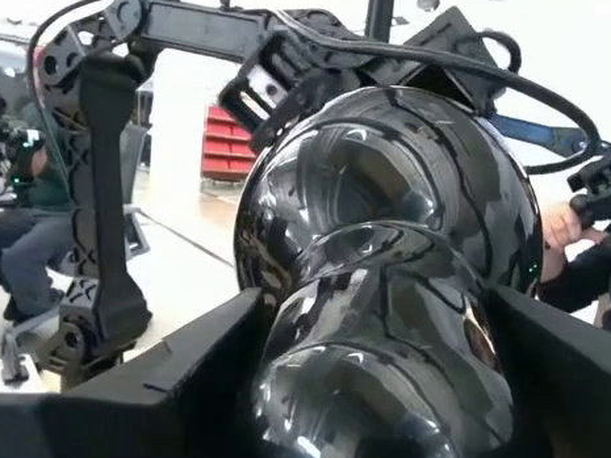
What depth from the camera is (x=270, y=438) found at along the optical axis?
0.068 meters

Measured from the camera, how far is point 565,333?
0.241ft

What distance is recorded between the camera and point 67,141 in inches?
16.87

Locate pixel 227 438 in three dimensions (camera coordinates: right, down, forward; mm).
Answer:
(-14, 38, 78)

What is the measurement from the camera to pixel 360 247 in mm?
99

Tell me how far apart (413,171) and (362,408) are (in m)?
0.065

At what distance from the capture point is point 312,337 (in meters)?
0.078

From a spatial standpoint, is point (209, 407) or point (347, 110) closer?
point (209, 407)

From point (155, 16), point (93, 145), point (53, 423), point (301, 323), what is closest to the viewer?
point (53, 423)

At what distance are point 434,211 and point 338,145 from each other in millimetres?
31

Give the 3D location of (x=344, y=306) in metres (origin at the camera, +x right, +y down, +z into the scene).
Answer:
(0.008, 0.015, 0.082)

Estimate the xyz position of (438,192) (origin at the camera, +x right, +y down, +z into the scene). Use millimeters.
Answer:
(35, -10, 109)

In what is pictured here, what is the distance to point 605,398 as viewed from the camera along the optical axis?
61 millimetres

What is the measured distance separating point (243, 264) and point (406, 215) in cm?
5.1

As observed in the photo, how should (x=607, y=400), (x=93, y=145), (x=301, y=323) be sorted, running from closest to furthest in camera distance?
(x=607, y=400)
(x=301, y=323)
(x=93, y=145)

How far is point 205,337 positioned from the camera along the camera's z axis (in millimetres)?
77

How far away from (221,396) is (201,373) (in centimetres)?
1.0

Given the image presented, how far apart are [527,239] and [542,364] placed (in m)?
0.052

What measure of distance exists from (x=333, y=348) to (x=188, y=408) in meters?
0.024

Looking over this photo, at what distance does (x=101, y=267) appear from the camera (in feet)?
1.463

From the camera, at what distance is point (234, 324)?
82 mm

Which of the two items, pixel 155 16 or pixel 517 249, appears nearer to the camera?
pixel 517 249

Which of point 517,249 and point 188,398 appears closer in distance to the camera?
point 188,398
